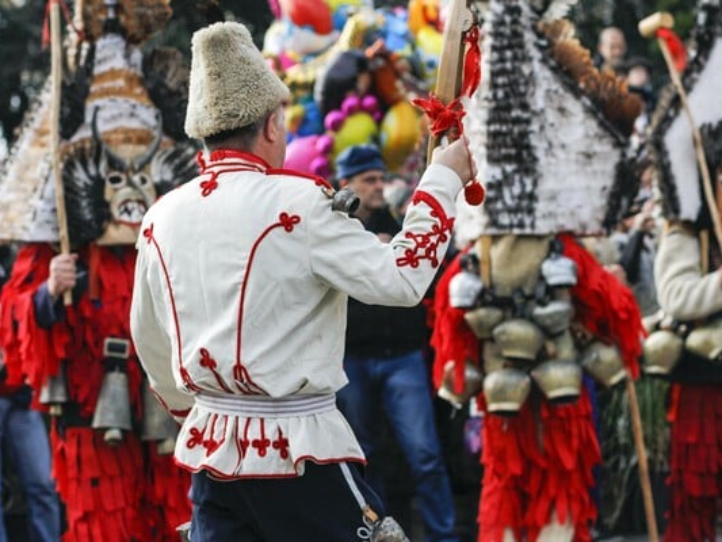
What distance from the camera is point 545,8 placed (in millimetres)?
13022

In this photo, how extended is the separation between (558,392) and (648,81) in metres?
7.42

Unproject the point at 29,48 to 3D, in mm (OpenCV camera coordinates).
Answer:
(-3451, -2317, 31195)

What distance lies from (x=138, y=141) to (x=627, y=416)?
14.8ft

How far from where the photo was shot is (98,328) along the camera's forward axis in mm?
12035

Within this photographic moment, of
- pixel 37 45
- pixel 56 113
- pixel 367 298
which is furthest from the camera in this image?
pixel 37 45

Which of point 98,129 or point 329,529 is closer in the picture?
point 329,529

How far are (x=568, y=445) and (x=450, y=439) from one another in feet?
12.1

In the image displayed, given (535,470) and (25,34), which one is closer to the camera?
(535,470)

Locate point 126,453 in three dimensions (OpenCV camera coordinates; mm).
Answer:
(-934, 726, 11958)

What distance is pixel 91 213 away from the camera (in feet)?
39.5

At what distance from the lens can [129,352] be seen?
12.0 meters

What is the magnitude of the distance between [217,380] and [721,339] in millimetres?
5456

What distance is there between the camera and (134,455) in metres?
12.0

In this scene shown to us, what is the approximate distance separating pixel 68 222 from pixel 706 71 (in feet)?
9.79

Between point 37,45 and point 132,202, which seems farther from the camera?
point 37,45

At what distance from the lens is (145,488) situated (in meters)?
12.0

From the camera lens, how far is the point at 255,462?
7457mm

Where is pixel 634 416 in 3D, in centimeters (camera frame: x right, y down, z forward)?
(121, 64, 1324)

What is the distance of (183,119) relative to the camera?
12.4m

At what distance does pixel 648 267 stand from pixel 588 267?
12.9 feet

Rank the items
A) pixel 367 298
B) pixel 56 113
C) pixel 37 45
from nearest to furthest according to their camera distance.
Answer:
pixel 367 298, pixel 56 113, pixel 37 45

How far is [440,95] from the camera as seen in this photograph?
306 inches
